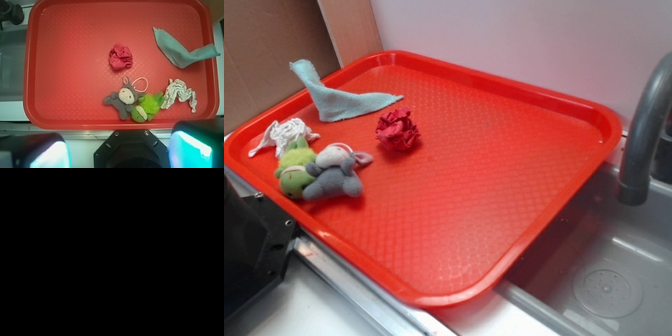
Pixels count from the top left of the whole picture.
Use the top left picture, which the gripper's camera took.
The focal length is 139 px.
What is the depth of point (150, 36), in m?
0.303
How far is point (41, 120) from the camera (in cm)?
27.8
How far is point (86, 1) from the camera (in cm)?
30.4
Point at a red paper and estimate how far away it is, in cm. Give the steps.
Position in the image: (121, 56)
Edges: (117, 43), (122, 68)
Span in pixels = sqrt((122 - 117)**2 + (68 - 43)**2) = 25 px
Actual span ~ 4.8 cm
Depth = focal length * actual span / span in pixels = 139 * 4.8 / 25 = 26.7 cm
